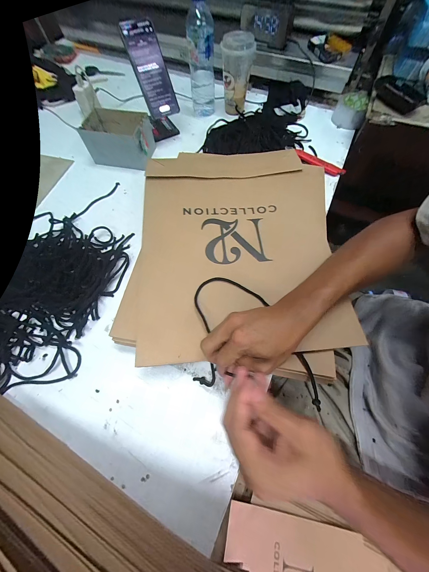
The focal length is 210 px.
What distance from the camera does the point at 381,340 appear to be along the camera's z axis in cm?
37.7

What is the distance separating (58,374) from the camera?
33.0 cm

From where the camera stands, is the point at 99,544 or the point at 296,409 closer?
the point at 99,544

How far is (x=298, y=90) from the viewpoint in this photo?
0.630 m

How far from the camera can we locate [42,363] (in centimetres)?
33.9

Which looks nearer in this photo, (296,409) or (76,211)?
(296,409)

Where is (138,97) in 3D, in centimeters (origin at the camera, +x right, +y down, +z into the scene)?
(-24.2, -59.7, 66.2)

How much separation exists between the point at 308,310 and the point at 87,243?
43.1 centimetres

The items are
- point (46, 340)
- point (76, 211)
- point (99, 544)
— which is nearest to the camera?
point (99, 544)

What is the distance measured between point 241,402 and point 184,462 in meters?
0.176

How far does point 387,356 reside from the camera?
14.05 inches

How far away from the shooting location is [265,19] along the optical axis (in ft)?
1.911

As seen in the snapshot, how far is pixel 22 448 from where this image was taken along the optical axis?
0.254 metres

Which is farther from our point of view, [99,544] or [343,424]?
[343,424]

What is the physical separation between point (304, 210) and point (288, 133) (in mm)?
317

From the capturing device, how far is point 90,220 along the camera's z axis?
0.466 meters

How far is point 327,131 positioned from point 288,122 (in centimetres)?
11.2

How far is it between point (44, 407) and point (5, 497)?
0.135 meters

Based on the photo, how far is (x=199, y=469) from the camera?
28.1 cm

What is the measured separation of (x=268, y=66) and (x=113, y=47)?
616 mm

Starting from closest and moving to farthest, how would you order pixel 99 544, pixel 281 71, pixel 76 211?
pixel 99 544 → pixel 76 211 → pixel 281 71

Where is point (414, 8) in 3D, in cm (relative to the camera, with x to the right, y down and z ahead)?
(50.8, -70.4, 53.0)

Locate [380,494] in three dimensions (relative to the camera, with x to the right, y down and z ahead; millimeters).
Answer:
(157, 197, 197)
